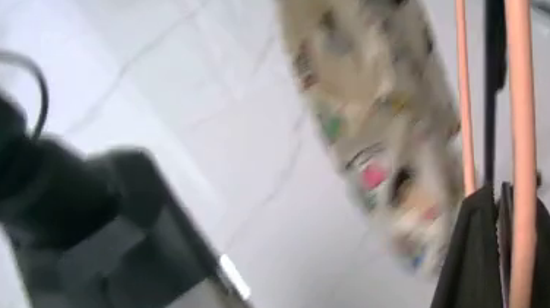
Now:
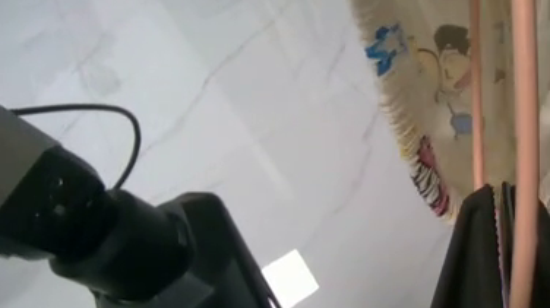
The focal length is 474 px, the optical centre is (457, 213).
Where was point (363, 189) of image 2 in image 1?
[294, 178]
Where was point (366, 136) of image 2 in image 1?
[296, 127]
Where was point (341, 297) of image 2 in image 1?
[272, 284]
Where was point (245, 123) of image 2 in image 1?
[165, 114]
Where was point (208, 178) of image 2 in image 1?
hidden
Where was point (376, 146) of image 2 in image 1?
[306, 137]
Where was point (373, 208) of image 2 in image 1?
[304, 197]
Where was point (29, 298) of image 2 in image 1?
out of view
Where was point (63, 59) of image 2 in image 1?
out of view
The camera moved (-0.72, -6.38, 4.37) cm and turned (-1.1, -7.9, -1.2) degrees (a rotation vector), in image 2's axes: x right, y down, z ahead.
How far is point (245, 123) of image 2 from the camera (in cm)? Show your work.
Match in image 1: (165, 114)
Lens distortion: small
With the camera's turn undone = (165, 114) rotated by (1.1, 7.9, 1.2) degrees = (250, 107)
Shift in y = 107 − 123 = -16 px
Pixels from centre = 107 − 213 = -106 px
Depth = (focal length × move down − pixels from centre × move ahead) ÷ shift = (474 × (-6.38) − (-106) × 4.37) ÷ (-16) = (-3024.12 − (-463.22)) ÷ (-16) = -2560.9 ÷ (-16) = 160.1 cm
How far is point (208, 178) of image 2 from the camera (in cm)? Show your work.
Match in image 1: hidden, so can't triangulate
Depth ≈ 147.2 cm
